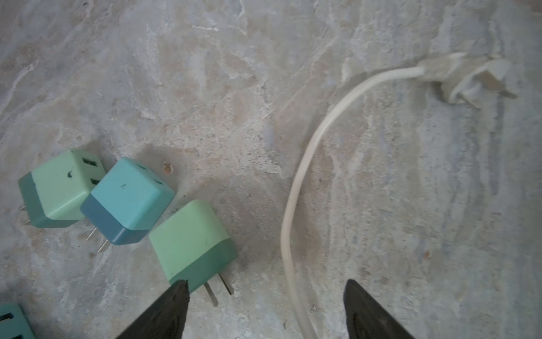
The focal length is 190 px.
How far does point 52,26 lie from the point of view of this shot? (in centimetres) Roughly 19.5 centimetres.
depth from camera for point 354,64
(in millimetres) Point 354,64 sits about 158 millimetres away.
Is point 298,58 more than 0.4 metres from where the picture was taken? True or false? False.
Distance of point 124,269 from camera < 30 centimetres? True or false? True.
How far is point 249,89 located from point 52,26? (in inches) About 8.6 inches, straight-line.
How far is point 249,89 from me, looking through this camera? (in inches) The camera is 6.4 inches from point 249,89.
